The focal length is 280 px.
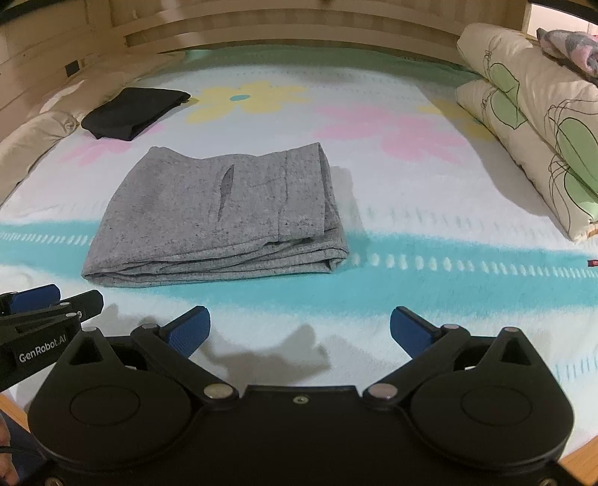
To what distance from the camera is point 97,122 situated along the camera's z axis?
50.5cm

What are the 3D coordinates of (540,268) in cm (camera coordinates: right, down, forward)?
(29.4, 1.8, 25.3)

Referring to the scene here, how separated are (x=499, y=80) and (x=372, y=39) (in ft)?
2.63

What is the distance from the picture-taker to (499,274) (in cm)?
25.0

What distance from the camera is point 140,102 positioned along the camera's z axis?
56.6 centimetres

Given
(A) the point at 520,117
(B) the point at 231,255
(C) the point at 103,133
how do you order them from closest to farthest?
(B) the point at 231,255
(A) the point at 520,117
(C) the point at 103,133

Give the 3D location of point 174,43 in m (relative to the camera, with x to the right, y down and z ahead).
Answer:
(-0.645, -1.031, 0.945)

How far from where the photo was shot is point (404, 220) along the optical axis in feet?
0.99

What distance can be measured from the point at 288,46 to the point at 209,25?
0.41m

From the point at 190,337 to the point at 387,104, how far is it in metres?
0.64

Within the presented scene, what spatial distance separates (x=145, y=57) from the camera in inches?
35.54

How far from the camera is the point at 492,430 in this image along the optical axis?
3.8 centimetres

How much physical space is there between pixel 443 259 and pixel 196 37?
1399mm

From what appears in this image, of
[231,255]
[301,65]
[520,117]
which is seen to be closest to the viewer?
[231,255]

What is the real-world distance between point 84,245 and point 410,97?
77.5 cm

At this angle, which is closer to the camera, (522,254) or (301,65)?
(522,254)

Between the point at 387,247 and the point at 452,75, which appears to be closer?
the point at 387,247

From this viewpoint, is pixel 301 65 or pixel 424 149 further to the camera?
pixel 301 65

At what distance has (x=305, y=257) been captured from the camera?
242 millimetres

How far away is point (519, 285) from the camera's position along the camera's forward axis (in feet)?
0.78

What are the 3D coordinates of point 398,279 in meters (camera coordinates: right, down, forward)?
(0.086, 0.024, 0.247)

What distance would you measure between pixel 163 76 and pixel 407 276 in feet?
3.75

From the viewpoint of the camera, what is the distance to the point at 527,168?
1.162 ft
